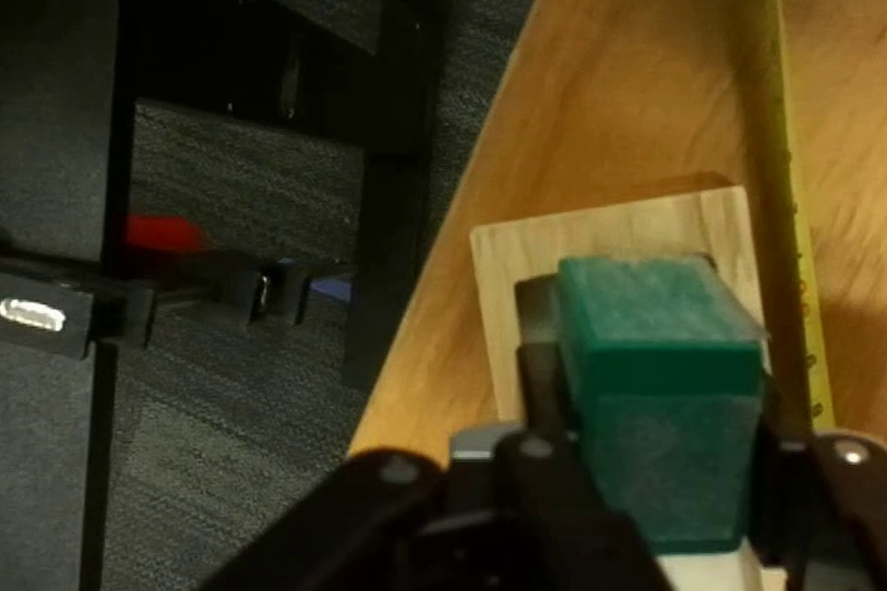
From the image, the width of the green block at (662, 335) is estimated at 2.8 centimeters.
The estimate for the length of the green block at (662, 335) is 5.1 centimeters.
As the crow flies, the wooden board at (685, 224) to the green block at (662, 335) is 4.3 centimeters.
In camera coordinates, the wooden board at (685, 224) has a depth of 17.8 centimeters.
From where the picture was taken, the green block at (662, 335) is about 14.2 centimeters away.
